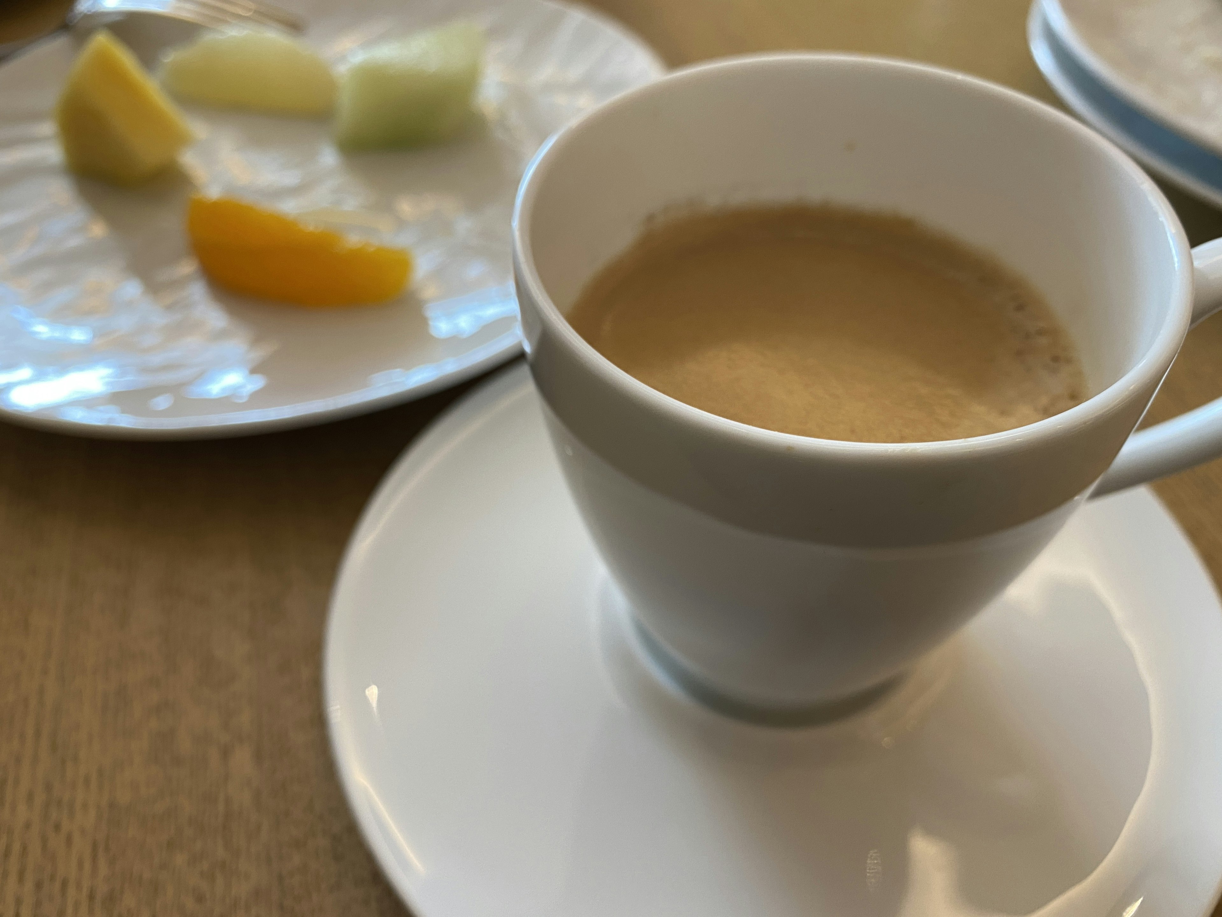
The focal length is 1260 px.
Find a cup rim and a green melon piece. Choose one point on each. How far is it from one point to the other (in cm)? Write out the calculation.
Cup rim: pixel (854, 448), depth ≈ 14.1 cm
Green melon piece: pixel (410, 89), depth ≈ 31.1 cm
Offset in the image plane ≈ 11.8 cm
Depth offset = 31.1 − 14.1 = 17.0 cm
Straight-line distance = √(offset in the image plane² + depth offset²) = √(11.8² + 17.0²) = 20.7 cm
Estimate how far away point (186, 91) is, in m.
0.335
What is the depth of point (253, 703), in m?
0.195
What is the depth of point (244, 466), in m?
0.231
